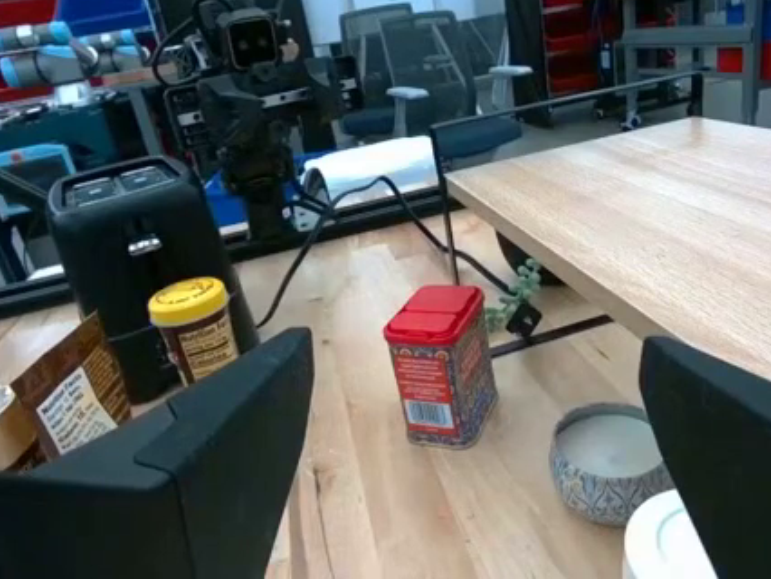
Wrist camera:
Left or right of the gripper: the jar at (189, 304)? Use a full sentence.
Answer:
To bring the tool in line with the jar at (189, 304), nudge it left.
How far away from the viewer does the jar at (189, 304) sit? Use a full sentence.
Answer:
The jar at (189, 304) sits 14.4 inches from the camera.
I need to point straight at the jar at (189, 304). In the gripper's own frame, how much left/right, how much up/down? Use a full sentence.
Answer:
In the gripper's frame, pointing the fingers straight at the jar at (189, 304) calls for a shift of 6.3 inches to the left and 4.0 inches down.
